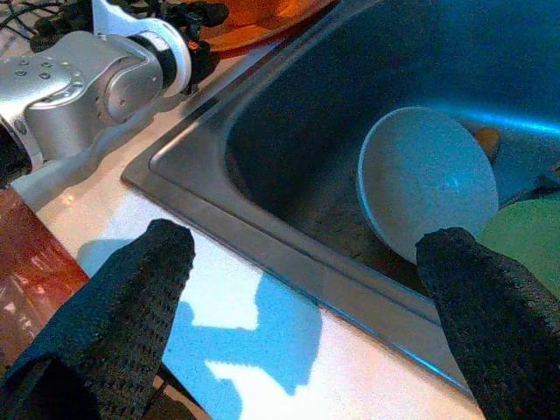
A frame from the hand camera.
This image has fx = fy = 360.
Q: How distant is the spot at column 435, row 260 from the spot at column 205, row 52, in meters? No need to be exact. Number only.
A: 0.31
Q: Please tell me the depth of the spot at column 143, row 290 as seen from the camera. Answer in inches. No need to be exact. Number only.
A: 3
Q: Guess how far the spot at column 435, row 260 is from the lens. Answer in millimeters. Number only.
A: 93
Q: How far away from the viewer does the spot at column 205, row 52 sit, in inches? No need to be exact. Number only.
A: 13
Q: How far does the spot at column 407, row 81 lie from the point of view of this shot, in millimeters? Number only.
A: 442
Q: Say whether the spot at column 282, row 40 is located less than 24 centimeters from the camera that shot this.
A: No.
